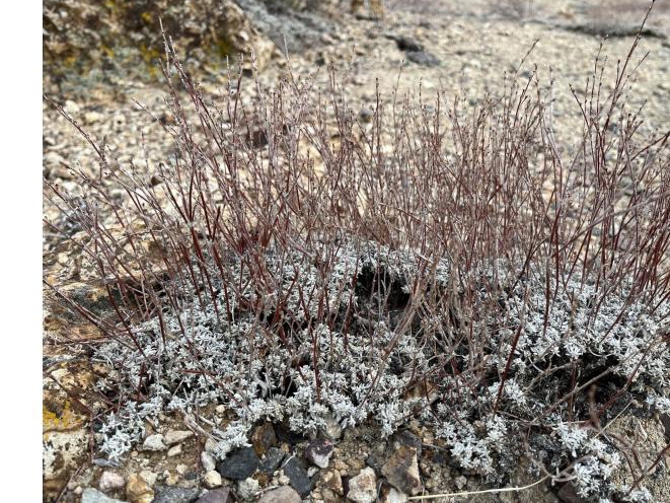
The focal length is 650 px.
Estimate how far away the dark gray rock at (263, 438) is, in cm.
46.9
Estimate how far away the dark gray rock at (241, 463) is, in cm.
45.4
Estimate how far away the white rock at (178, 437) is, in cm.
46.3
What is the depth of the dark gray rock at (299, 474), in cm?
45.7
